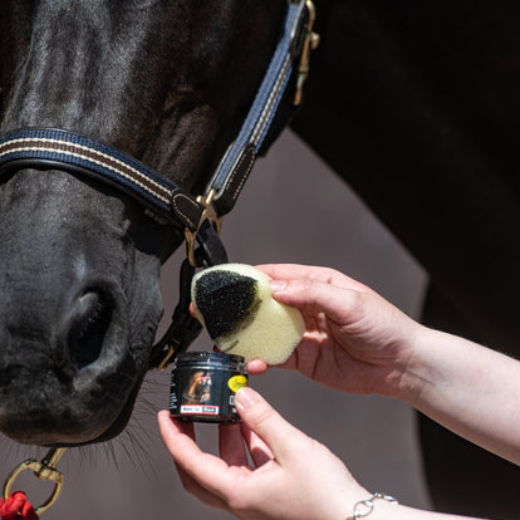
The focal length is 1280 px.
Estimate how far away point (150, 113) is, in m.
1.078
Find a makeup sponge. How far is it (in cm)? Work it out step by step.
Location: (245, 313)
Edge pixels: (196, 273), (292, 351)
Size in the image = √((292 − 196)² + (351 − 273)²) = 124 px
True size ≈ 9.6 cm
Depth = focal length × true size ÷ size in the image = 1280 × 9.6 ÷ 124 = 99.1 cm
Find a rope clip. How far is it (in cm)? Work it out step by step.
Location: (40, 474)
Edge pixels: (4, 498), (65, 449)
Size in the image = √((65 − 4)² + (498 − 449)²) = 78 px
True size ≈ 6.2 cm
Depth = focal length × true size ÷ size in the image = 1280 × 6.2 ÷ 78 = 101.7 cm
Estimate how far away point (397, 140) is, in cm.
137.6
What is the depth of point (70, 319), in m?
0.945
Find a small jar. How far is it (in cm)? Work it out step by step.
Location: (206, 386)
Edge pixels: (171, 415), (243, 357)
Size in the image = √((243 − 171)² + (415 − 357)²) = 92 px
True size ≈ 6.8 cm
Depth = focal length × true size ÷ size in the image = 1280 × 6.8 ÷ 92 = 94.6 cm
